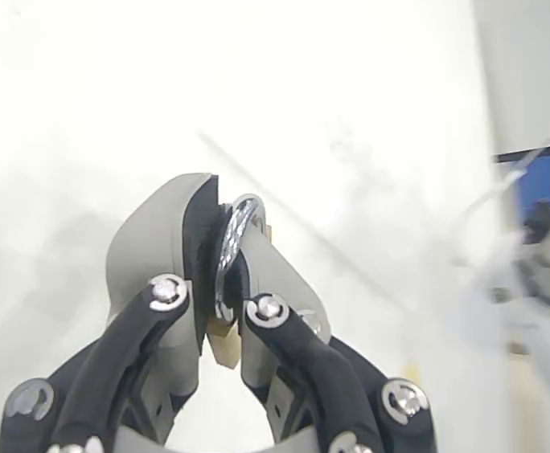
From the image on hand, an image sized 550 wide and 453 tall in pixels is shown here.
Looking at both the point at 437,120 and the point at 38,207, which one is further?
the point at 437,120

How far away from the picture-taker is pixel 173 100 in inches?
7.64

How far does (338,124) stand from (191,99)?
0.144 meters

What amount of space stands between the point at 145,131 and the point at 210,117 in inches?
1.73

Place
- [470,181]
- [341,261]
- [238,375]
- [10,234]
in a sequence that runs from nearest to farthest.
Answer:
1. [10,234]
2. [238,375]
3. [341,261]
4. [470,181]

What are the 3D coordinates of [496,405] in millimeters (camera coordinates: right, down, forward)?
(1599, 1294, 2956)

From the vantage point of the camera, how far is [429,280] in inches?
17.66

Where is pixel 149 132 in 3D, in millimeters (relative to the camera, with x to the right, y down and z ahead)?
(-62, -47, 184)

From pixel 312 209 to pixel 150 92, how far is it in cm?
14.4

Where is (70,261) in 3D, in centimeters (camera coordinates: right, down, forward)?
(-8.7, 1.5, 15.5)

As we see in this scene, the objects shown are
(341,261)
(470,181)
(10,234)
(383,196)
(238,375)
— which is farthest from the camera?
(470,181)

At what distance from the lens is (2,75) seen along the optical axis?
0.134m

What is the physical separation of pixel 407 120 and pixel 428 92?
7.9 cm

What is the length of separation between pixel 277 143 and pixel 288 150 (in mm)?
11

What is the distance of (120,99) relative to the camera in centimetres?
17.2

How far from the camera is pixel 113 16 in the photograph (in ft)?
0.553

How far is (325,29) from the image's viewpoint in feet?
0.986

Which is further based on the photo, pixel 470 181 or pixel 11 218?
pixel 470 181

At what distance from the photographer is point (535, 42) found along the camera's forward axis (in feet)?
8.365

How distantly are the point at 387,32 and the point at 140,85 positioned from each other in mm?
293

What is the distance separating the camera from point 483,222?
617 mm

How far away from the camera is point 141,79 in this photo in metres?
0.180

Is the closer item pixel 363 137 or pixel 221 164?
pixel 221 164
